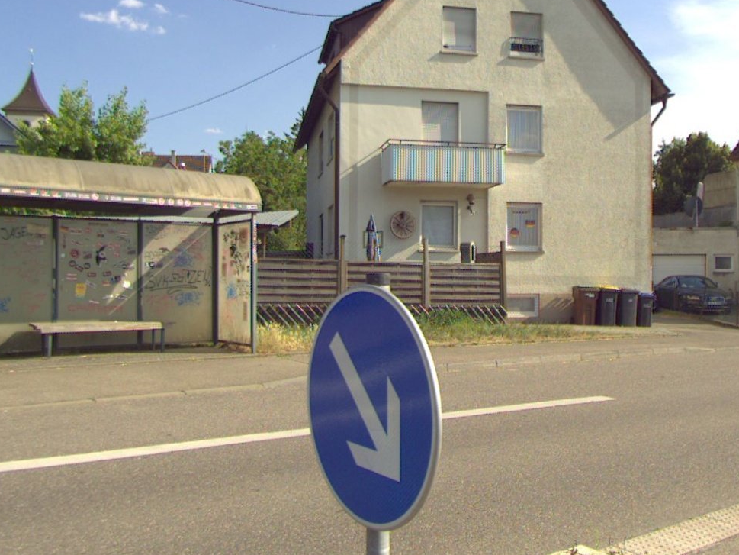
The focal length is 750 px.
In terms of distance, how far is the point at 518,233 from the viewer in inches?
845

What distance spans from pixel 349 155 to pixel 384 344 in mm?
8935

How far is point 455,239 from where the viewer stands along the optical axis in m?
17.5

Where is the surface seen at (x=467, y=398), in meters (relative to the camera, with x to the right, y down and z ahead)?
(1.09, 1.29, 8.30)

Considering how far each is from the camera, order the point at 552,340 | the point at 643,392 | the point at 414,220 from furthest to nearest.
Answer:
the point at 414,220 → the point at 552,340 → the point at 643,392

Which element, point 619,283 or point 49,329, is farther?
point 619,283

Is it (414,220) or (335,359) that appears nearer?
(335,359)

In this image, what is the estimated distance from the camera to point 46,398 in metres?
7.98

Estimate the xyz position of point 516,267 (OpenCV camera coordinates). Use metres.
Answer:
(4.22, -0.28, 21.30)

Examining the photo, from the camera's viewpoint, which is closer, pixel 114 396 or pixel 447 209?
pixel 114 396

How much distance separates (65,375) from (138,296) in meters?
3.11

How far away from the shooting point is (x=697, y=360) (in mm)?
12019

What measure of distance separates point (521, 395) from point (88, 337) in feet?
22.2

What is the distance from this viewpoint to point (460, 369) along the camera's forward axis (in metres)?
10.7

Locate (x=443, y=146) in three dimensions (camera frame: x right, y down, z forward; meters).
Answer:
(1.97, -3.34, 19.76)

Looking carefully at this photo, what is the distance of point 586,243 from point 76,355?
50.1ft

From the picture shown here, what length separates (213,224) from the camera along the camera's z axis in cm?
1265

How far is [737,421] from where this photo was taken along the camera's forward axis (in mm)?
7297

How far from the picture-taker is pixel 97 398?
807 cm

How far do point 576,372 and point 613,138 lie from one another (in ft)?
43.0

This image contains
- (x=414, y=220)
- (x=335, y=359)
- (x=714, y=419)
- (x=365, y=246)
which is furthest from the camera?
(x=414, y=220)

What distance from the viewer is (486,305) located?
1698cm

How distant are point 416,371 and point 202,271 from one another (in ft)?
14.5
